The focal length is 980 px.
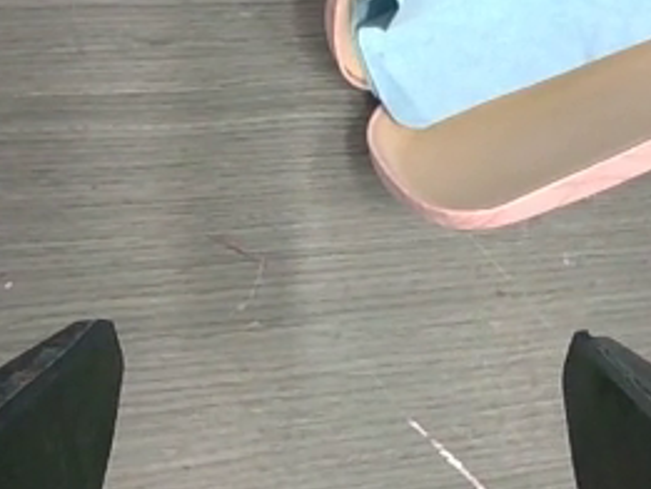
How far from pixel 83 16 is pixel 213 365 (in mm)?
109

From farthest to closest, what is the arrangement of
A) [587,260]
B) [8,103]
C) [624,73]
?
[587,260] → [624,73] → [8,103]

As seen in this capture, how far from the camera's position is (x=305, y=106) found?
299 millimetres

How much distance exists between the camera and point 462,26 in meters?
0.29

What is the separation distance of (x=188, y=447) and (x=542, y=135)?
0.14 m

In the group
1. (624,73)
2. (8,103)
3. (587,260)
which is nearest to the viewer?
(8,103)

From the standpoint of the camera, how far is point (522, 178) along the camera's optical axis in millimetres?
267

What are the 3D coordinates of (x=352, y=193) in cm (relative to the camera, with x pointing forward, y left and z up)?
(30.4, -0.9, 1.6)

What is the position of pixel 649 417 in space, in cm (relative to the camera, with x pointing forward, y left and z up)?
(10.6, -3.5, -1.9)

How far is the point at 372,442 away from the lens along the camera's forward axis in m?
0.31

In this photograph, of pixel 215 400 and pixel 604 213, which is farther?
pixel 604 213

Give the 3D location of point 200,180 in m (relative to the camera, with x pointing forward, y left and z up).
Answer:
(0.293, 0.037, 0.019)

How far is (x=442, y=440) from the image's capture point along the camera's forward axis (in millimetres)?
316

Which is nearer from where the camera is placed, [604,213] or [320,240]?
[320,240]

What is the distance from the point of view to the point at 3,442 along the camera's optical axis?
10.1cm

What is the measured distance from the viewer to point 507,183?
267mm

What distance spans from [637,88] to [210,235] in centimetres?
13.6

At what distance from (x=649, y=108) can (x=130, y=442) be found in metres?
0.18

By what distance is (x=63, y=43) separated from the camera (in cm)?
28.2

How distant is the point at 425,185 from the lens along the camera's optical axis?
271 mm

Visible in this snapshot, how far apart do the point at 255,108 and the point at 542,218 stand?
100mm

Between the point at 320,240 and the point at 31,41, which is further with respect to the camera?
the point at 320,240

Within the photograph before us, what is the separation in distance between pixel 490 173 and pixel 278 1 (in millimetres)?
84
